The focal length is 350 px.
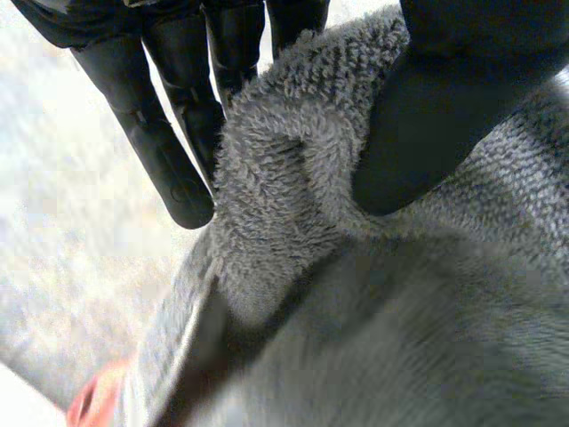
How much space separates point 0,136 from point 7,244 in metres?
0.137

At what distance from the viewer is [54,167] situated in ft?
1.496

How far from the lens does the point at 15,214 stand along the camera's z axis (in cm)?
44.5

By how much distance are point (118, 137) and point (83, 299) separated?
22.8 cm

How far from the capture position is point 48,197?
1.495 ft

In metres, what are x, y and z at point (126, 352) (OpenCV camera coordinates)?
(-0.227, 0.195, 0.495)

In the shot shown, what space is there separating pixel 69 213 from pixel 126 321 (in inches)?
6.62

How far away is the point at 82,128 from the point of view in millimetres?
463

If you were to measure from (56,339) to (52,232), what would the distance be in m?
0.145

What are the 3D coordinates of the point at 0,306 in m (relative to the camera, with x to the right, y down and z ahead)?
(-0.367, 0.116, 0.446)

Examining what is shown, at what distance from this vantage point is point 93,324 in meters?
0.481

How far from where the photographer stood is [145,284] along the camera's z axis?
0.499 meters

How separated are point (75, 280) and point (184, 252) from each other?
148 millimetres

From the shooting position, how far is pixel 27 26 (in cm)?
43.9

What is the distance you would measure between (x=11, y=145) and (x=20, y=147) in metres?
0.010

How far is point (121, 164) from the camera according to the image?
1.576 feet

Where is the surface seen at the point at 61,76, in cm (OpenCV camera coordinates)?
(-29.3, -18.4, 45.3)

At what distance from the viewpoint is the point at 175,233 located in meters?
0.508
